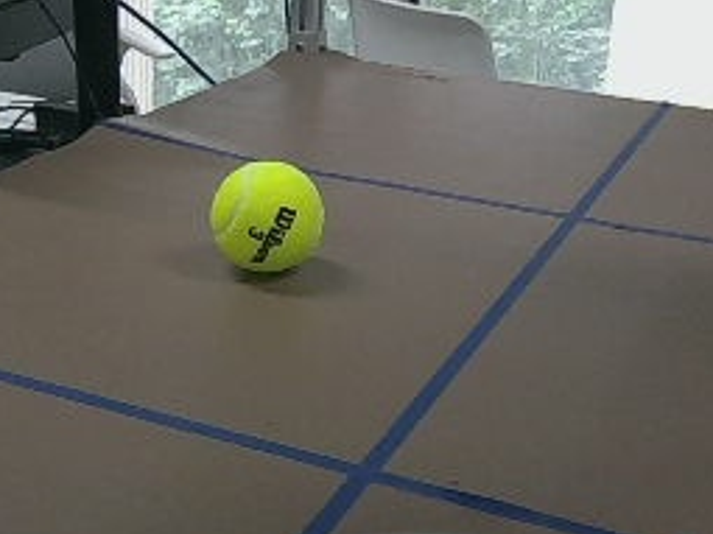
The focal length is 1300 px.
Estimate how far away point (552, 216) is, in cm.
92.1
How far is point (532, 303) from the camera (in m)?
0.77
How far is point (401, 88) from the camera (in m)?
1.26
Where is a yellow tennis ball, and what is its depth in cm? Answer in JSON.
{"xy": [264, 202], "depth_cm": 76.3}
